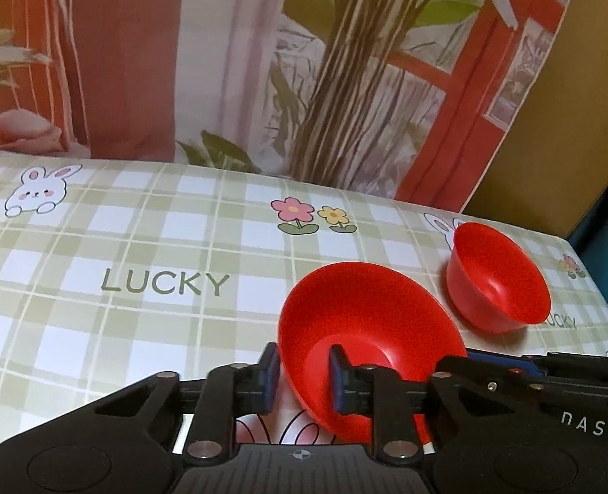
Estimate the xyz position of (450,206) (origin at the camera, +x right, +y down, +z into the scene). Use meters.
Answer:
(0.197, -0.056, 0.415)

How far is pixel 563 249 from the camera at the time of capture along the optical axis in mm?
426

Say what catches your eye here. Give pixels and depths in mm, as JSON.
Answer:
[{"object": "tablecloth", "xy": [152, 257], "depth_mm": 221}]

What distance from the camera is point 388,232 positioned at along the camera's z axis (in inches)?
12.27

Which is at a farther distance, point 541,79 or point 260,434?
point 541,79

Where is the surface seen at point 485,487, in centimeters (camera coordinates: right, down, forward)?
(3.2, 4.1, 3.9)

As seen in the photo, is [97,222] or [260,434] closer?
[260,434]

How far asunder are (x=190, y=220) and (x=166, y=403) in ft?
0.661

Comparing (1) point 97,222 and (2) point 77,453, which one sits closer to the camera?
(2) point 77,453

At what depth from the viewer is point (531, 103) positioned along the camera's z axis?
307 mm

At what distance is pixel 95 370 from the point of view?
151 millimetres

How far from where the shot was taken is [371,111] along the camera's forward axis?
32.4cm

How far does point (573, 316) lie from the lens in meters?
0.301

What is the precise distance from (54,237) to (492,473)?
288 mm

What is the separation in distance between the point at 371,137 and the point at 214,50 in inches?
7.44

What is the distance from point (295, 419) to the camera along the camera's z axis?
0.165 metres

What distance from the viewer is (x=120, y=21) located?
0.693ft

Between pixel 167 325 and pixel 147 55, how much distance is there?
0.247m
